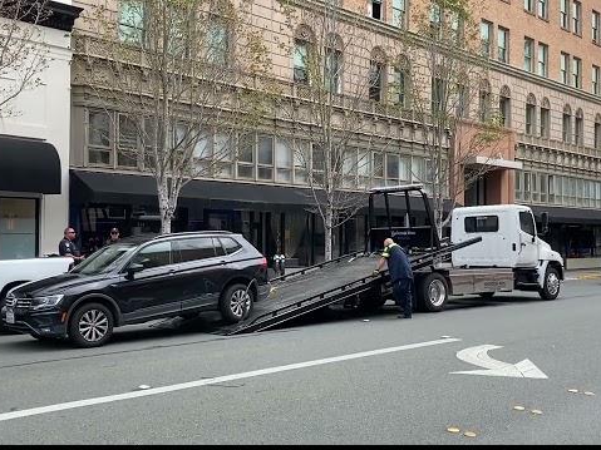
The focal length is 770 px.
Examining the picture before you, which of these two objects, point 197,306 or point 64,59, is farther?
point 64,59

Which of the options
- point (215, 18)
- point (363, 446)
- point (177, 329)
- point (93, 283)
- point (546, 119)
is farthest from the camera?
point (546, 119)

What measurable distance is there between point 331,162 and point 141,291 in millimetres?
12820

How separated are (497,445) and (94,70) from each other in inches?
694

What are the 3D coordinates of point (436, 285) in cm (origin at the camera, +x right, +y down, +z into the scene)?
(299, 133, 1688)

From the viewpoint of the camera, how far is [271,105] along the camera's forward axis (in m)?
24.8

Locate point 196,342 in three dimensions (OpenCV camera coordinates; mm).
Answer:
(-1637, 1856, 12178)

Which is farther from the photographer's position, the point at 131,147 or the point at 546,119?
the point at 546,119

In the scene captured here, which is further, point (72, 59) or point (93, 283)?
point (72, 59)

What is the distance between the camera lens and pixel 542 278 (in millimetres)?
19845

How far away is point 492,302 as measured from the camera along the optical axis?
65.3ft

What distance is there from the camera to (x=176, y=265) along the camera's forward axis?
13075mm

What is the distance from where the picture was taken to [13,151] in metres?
18.9

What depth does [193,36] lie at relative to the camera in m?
19.2

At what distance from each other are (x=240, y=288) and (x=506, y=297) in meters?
10.1

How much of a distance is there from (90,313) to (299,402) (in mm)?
5340

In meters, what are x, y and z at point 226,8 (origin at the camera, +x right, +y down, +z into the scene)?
(-1.94, -5.68, 20.17)

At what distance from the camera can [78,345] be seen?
1176 cm

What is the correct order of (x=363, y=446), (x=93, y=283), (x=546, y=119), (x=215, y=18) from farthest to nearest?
(x=546, y=119) > (x=215, y=18) > (x=93, y=283) > (x=363, y=446)

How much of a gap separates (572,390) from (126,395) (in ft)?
15.7

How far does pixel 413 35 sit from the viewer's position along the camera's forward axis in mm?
27761

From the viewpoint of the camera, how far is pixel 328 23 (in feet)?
83.1

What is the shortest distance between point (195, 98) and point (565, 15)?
31.9m
